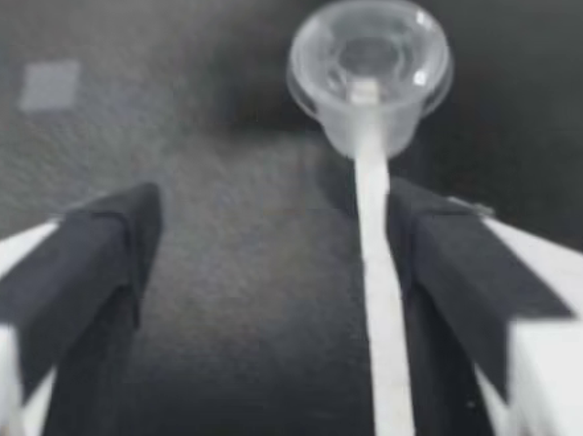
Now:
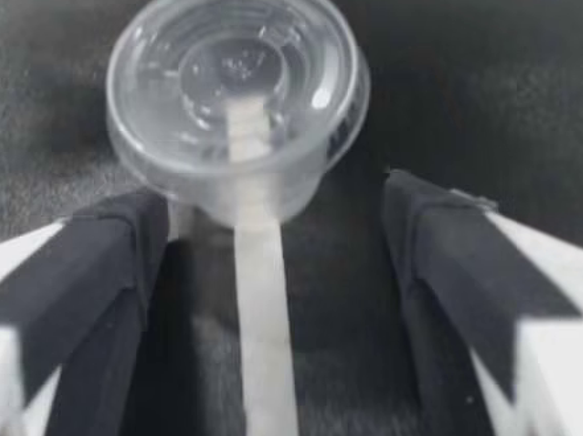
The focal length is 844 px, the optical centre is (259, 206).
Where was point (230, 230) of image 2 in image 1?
[353, 161]
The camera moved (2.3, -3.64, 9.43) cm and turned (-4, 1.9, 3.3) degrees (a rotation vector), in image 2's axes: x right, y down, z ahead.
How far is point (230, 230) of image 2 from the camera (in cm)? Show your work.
In image 1: (353, 161)
Lens distortion: small
With the camera's turn undone = (353, 161) rotated by (4, -1.9, -3.3) degrees = (321, 97)
Parallax in y = 97 - 230 = -133 px
Pixels from centre = 97 - 206 = -109 px
Depth = (focal length × move down - pixels from centre × move ahead) / parallax = (844 × (-3.64) - (-109) × 9.43) / (-133) = (-3072.16 - (-1027.87)) / (-133) = -2044.29 / (-133) = 15.4 cm
